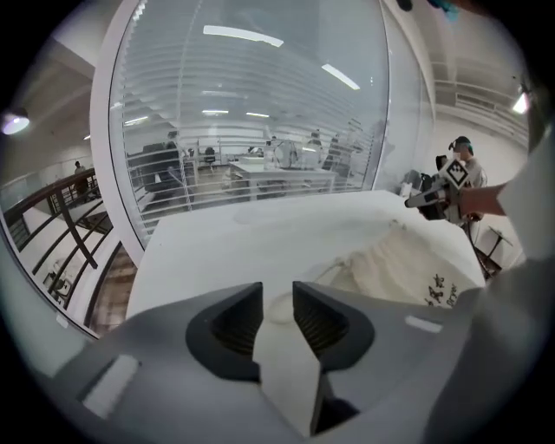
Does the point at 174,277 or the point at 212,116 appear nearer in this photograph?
the point at 174,277

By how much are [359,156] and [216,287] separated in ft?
2.507

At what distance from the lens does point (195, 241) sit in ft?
0.655

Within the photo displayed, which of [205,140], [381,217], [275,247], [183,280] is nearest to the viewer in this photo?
[183,280]

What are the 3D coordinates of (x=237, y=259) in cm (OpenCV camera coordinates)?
(-6.1, 5.4, 17.6)

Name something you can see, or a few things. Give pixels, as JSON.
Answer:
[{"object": "cord", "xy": [331, 270]}]

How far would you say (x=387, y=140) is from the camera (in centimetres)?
61.9

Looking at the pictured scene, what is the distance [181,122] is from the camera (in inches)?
9.07

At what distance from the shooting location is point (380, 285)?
14.1cm

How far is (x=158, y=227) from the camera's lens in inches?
8.60

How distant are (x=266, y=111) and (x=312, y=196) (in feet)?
1.023

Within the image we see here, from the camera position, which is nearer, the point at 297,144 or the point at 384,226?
the point at 384,226

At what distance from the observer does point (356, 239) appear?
24.0 centimetres

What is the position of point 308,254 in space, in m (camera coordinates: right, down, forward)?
(0.043, 0.051, 0.196)

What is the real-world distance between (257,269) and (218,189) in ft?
0.876

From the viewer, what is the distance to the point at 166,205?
0.907 ft

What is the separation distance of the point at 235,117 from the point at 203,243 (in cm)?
32.7

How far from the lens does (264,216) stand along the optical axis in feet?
0.975
